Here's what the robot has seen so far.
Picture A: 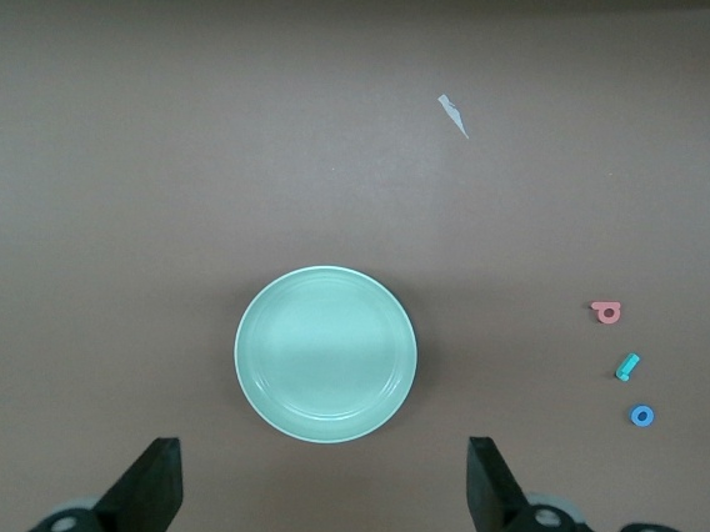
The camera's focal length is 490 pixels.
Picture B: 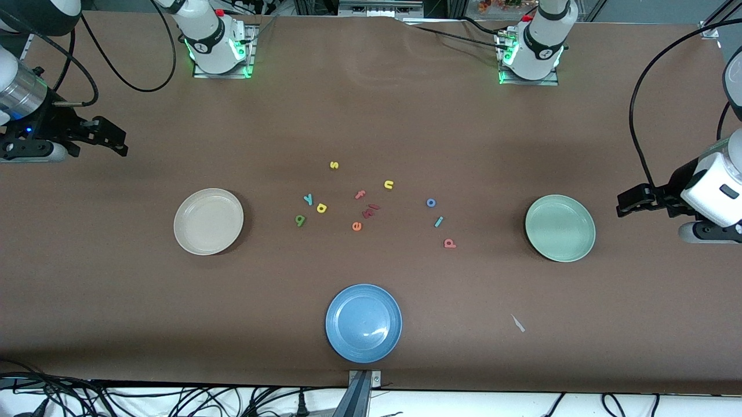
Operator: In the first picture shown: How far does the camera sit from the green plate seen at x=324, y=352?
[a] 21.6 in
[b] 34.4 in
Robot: a
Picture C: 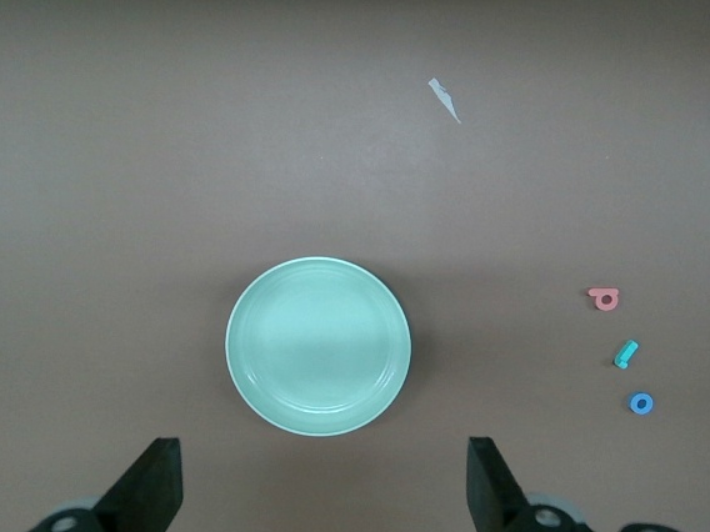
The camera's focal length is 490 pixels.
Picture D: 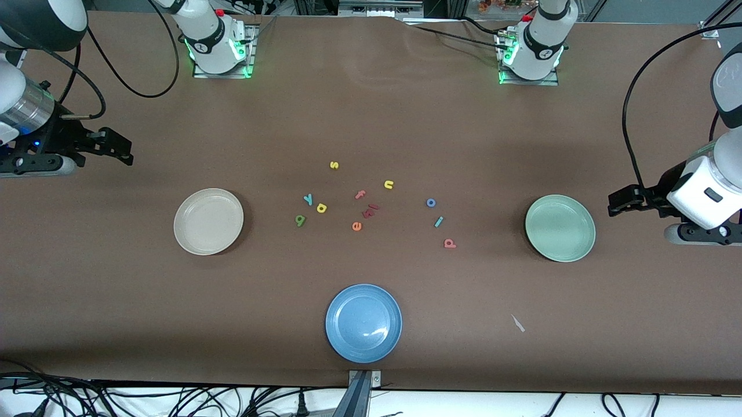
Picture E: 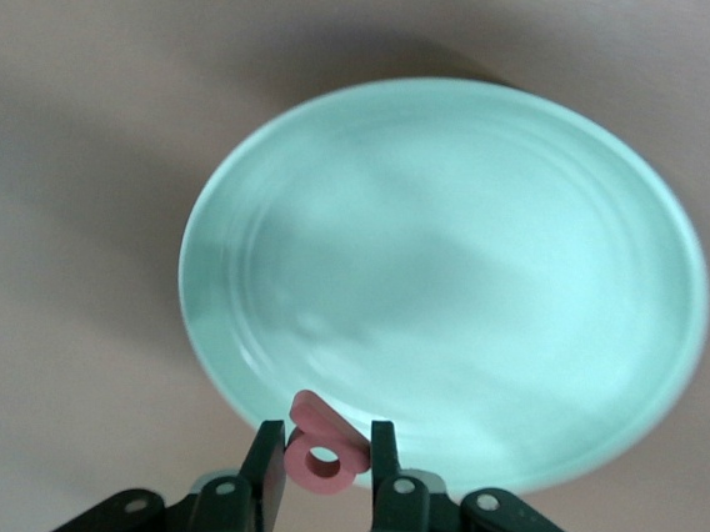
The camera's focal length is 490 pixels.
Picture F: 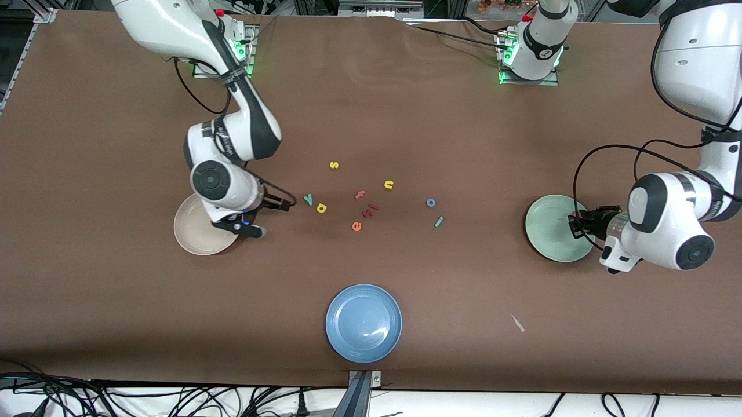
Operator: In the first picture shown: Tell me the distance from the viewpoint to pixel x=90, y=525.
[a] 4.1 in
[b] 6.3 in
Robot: a
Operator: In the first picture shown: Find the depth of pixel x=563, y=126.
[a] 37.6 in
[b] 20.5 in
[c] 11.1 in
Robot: b
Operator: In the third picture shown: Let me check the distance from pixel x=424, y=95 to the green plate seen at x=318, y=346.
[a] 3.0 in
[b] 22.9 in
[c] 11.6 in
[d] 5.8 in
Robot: c
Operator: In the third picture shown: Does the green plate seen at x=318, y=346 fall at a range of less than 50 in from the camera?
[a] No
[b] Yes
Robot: b
